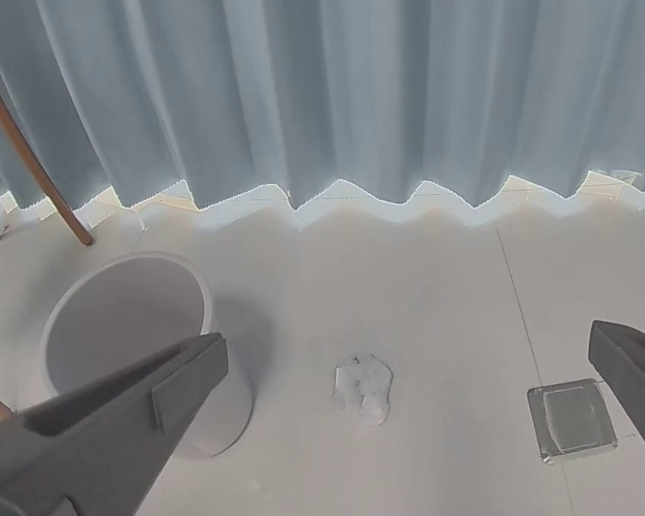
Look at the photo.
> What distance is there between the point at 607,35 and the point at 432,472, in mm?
749 mm
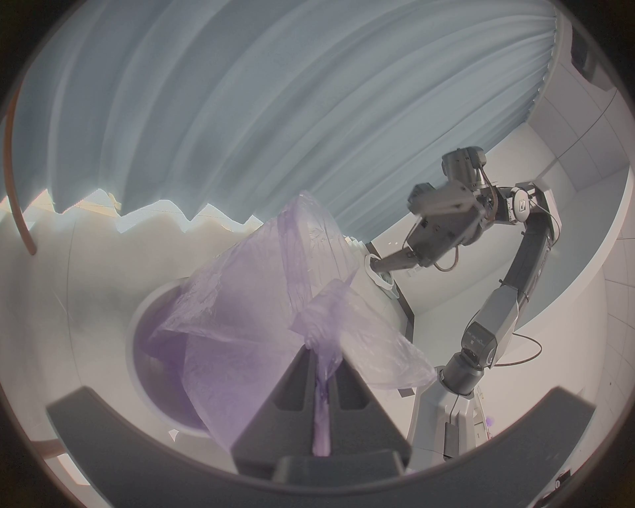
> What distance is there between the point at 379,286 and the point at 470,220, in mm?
1625 mm
